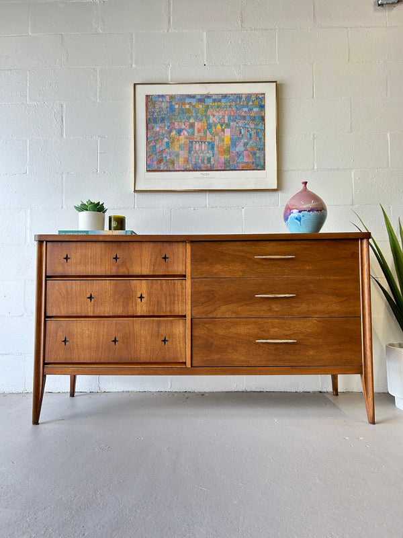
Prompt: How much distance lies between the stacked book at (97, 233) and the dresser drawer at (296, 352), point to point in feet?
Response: 3.3 ft

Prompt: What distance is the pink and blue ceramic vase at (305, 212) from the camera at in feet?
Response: 6.4 ft

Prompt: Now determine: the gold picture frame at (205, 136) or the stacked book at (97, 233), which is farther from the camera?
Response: the gold picture frame

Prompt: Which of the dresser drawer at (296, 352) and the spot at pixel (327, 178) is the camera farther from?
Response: the spot at pixel (327, 178)

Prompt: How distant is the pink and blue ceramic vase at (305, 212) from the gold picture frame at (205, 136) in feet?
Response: 2.5 ft

